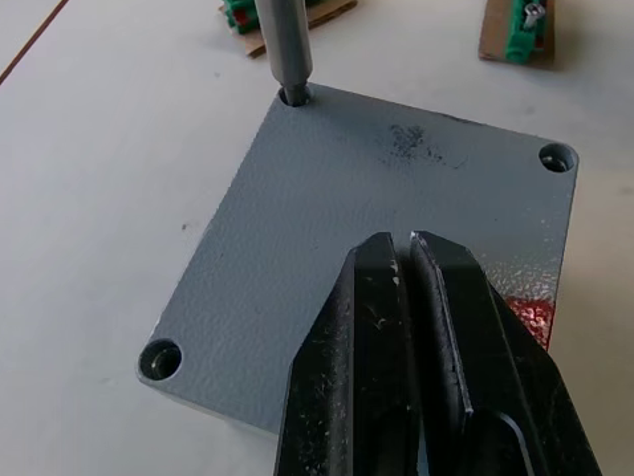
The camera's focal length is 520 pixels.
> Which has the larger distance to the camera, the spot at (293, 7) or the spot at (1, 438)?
the spot at (1, 438)
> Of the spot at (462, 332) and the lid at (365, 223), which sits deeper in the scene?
the lid at (365, 223)
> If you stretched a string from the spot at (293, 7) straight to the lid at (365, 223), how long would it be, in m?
0.045 m
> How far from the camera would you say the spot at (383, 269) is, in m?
0.081 m
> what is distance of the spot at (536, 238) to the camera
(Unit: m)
0.104 m
